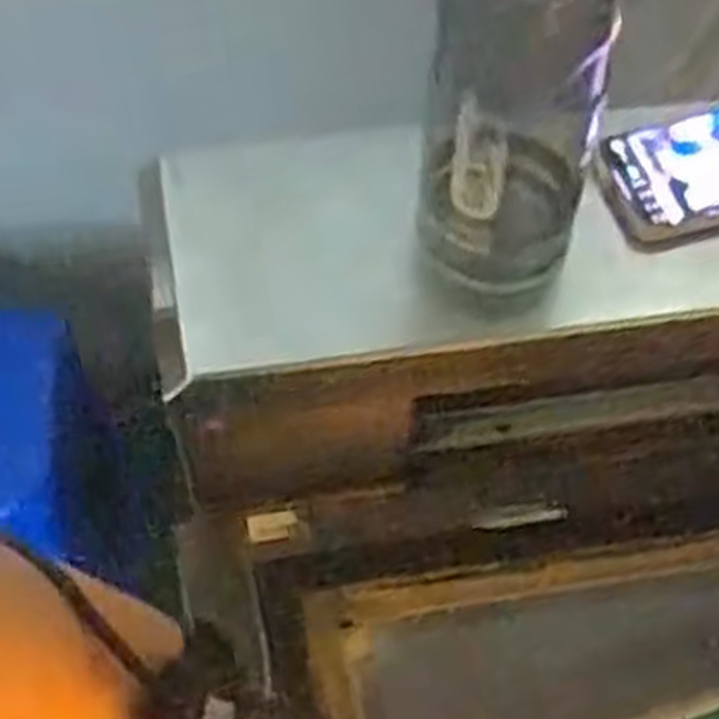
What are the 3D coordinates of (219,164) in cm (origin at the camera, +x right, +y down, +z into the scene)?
(-8.0, -11.1, 71.8)

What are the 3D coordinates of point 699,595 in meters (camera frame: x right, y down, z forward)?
(0.205, 0.142, 0.696)

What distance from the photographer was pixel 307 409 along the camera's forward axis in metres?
0.673

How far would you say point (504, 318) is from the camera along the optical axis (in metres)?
0.671

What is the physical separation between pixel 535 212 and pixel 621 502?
18.5 centimetres

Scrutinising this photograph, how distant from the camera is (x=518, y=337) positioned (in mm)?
665

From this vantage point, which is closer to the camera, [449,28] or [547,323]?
[449,28]

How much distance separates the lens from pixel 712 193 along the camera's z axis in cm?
71.4

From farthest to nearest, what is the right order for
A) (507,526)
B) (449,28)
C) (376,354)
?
(507,526), (376,354), (449,28)

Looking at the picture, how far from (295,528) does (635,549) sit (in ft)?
0.685

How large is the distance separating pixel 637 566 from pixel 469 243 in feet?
0.733

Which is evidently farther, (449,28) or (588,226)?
(588,226)

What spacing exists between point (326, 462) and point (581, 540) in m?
0.164

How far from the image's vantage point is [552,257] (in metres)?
0.685

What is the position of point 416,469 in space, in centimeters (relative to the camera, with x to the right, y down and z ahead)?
(3.6, 7.0, 73.7)

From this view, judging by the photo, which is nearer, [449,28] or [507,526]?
[449,28]

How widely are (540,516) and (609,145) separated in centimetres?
22.8

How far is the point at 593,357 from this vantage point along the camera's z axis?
0.695 m

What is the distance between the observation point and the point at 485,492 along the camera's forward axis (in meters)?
0.730

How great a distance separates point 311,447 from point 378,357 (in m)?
0.075

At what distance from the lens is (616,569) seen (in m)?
0.708

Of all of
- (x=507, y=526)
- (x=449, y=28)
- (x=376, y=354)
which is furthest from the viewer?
(x=507, y=526)

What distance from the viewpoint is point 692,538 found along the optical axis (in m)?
0.715
